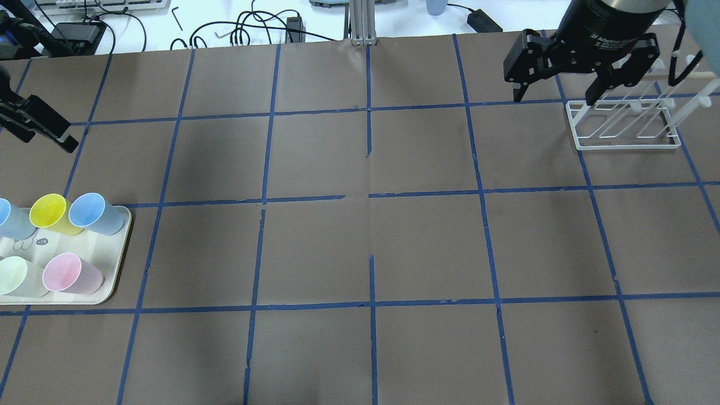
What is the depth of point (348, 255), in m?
0.830
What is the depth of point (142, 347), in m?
0.775
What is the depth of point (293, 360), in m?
0.749
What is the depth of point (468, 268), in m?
0.805
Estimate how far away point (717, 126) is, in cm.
90.6
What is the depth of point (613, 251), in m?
0.802
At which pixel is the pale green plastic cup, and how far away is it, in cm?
(18, 276), 80.0 cm
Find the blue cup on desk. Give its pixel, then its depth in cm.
(434, 7), 118.3 cm
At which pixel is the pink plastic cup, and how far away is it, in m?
(64, 273), 0.804 m
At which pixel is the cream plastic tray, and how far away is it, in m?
(56, 297), 0.821 m
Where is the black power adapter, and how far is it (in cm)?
(477, 20), 116.4 cm
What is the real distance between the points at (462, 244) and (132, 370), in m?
0.700
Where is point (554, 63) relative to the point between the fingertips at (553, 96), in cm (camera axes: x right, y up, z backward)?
-3.5, 1.6, 7.5
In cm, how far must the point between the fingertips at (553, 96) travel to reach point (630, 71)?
8.5
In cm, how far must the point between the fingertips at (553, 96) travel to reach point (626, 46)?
13.5
